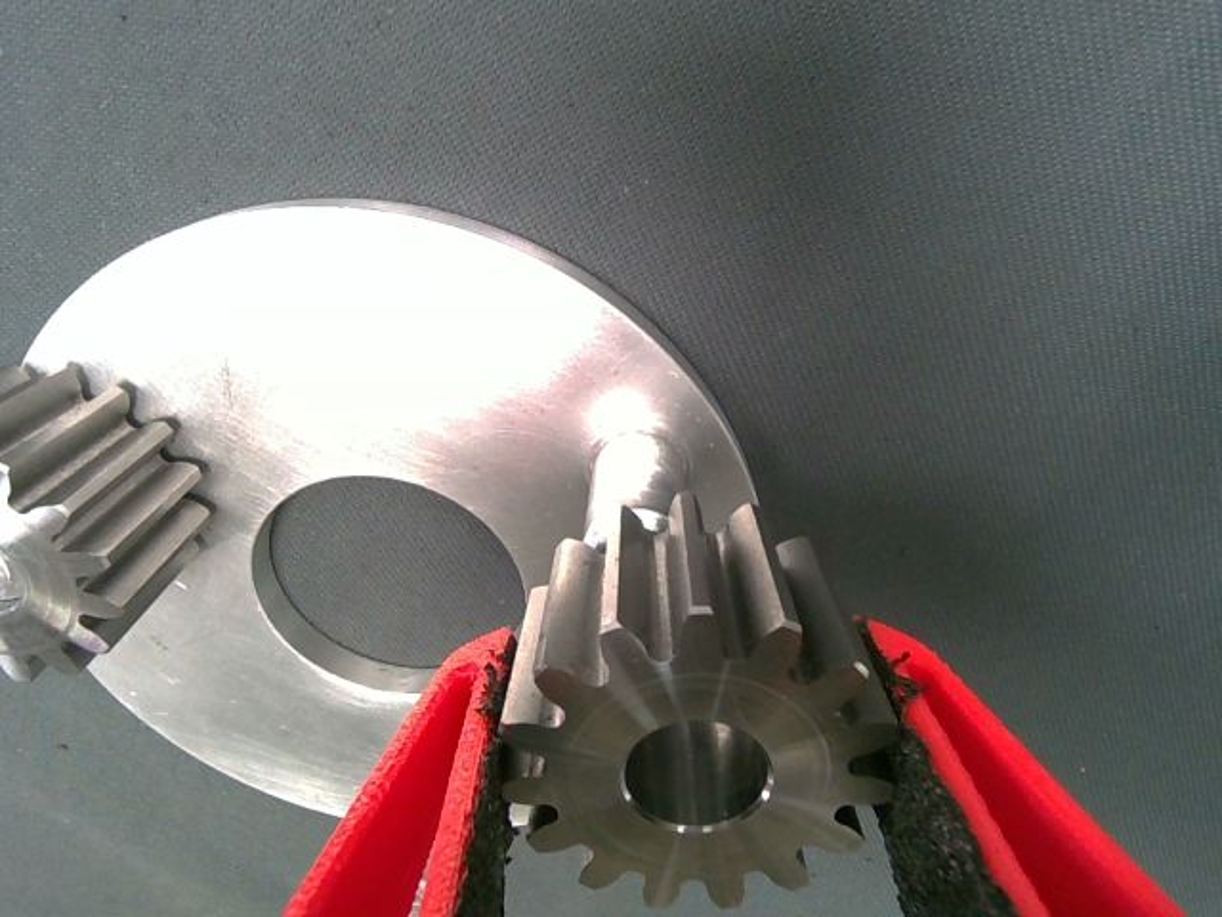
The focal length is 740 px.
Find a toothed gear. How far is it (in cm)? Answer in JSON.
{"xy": [100, 516], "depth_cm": 10.5}
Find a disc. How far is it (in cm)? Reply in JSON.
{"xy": [329, 339], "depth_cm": 11.2}
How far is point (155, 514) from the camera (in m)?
0.111
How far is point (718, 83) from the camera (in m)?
0.099
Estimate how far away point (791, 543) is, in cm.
8.9
